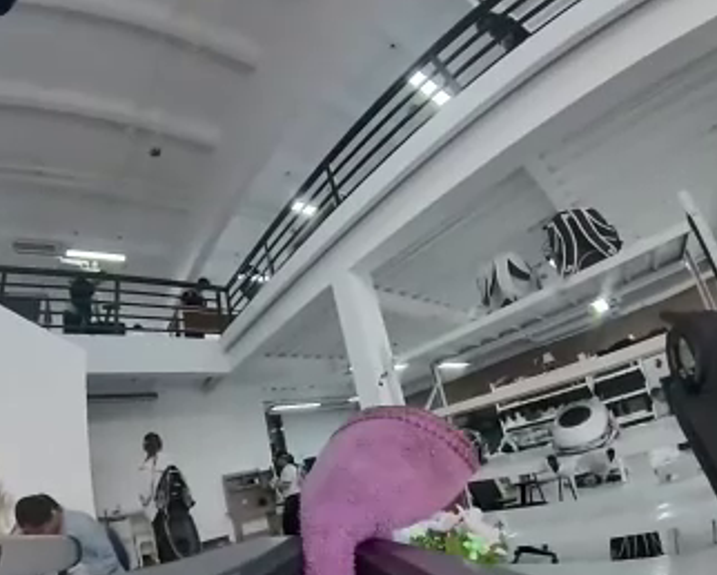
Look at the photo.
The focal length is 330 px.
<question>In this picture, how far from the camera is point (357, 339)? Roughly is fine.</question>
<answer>2.41 meters</answer>
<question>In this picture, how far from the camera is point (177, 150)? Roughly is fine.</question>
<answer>5.21 meters</answer>
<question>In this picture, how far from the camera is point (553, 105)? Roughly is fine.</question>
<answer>1.59 meters</answer>
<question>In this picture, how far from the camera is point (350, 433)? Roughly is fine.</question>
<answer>0.11 meters</answer>
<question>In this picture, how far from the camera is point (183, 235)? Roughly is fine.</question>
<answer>6.60 meters</answer>
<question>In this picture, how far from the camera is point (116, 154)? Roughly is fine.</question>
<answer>4.80 meters</answer>
